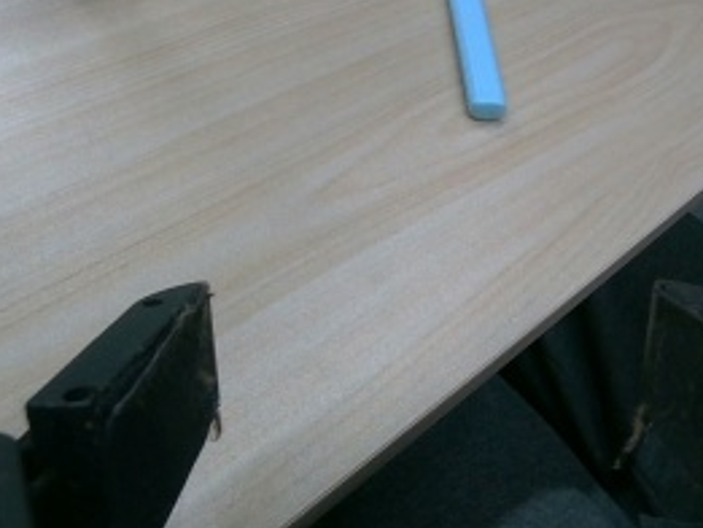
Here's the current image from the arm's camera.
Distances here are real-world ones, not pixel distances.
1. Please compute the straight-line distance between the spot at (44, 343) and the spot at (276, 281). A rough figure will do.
5 centimetres.
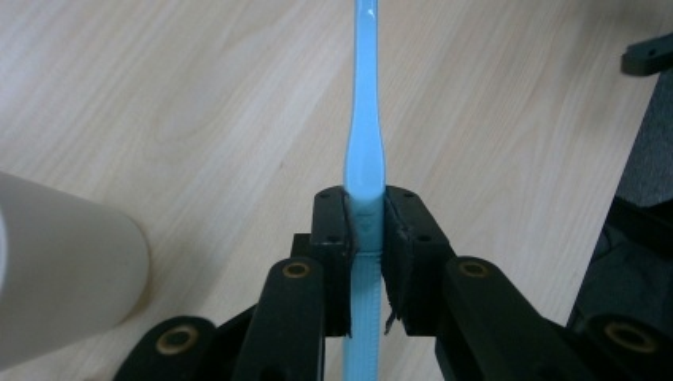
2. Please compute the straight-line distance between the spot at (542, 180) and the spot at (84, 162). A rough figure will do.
27 centimetres.
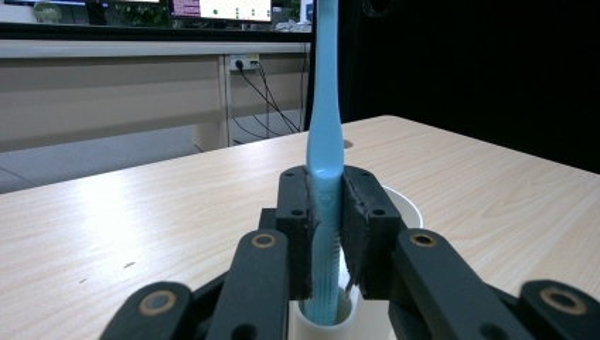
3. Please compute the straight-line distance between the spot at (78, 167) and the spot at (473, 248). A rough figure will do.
187 centimetres.
